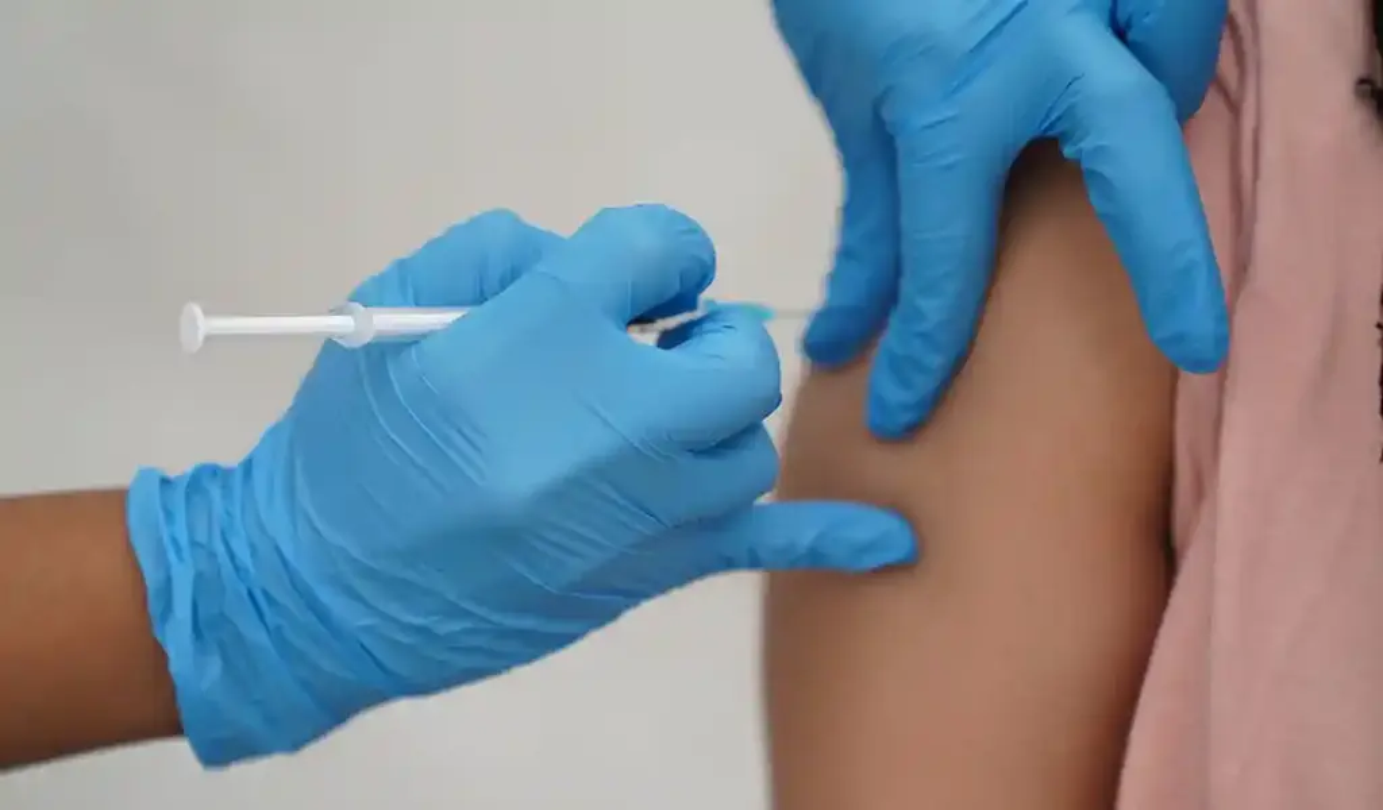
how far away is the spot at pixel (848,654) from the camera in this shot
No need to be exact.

52 centimeters.

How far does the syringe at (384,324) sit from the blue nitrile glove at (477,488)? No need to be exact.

5 centimeters.

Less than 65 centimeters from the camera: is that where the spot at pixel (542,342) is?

Yes.

